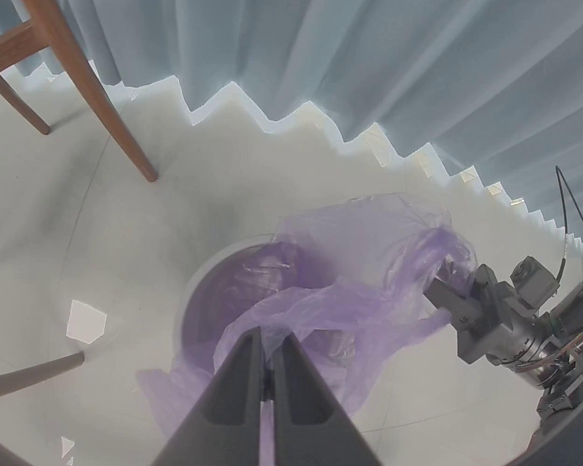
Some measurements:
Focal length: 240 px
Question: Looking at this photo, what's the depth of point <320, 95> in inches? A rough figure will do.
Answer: 22

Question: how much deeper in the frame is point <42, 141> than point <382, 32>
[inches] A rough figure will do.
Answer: 2

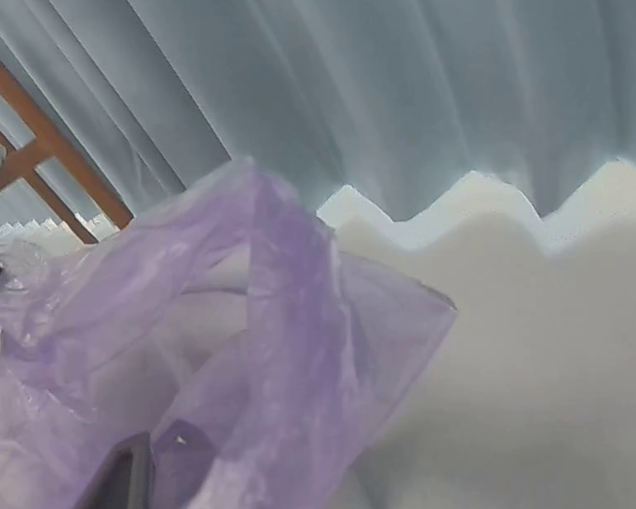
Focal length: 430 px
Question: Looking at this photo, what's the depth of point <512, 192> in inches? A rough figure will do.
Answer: 24

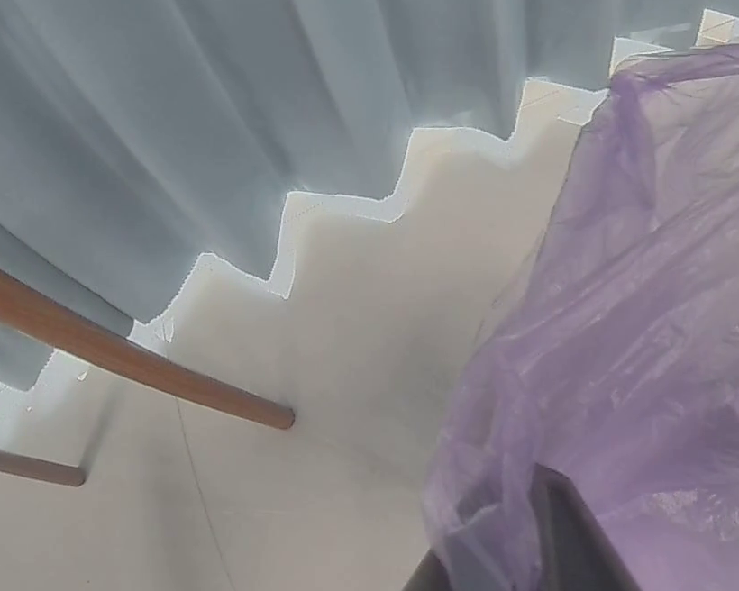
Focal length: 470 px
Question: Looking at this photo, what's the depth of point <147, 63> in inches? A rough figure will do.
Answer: 16

